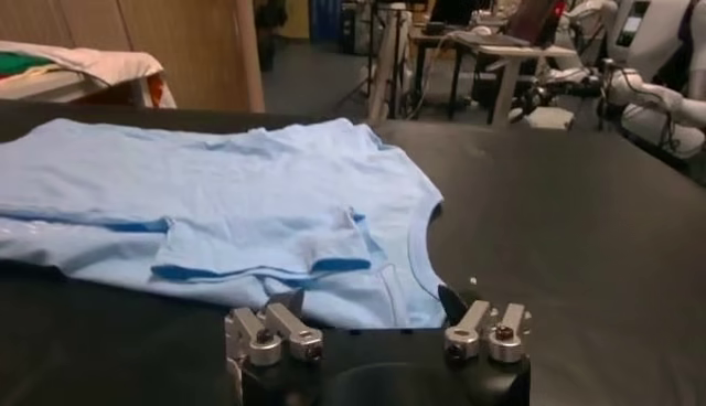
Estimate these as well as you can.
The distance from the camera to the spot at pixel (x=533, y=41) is 1.44 metres.
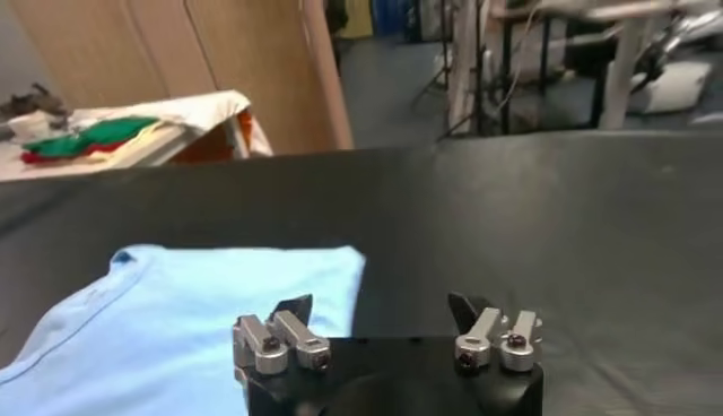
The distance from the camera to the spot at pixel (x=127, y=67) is 2.00 metres.
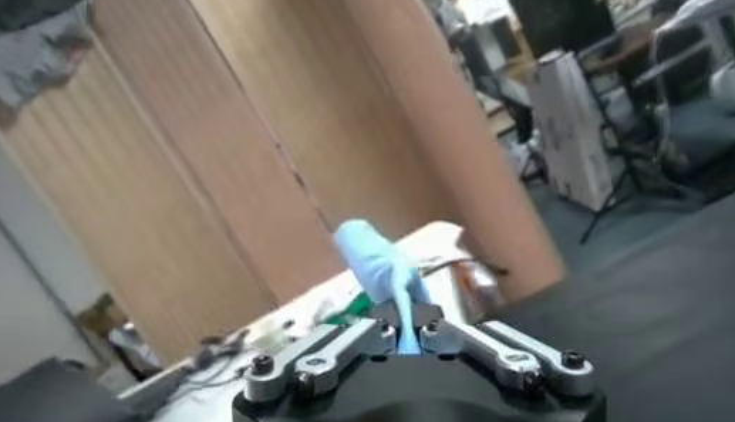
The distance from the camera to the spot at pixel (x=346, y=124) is 1.80 metres.
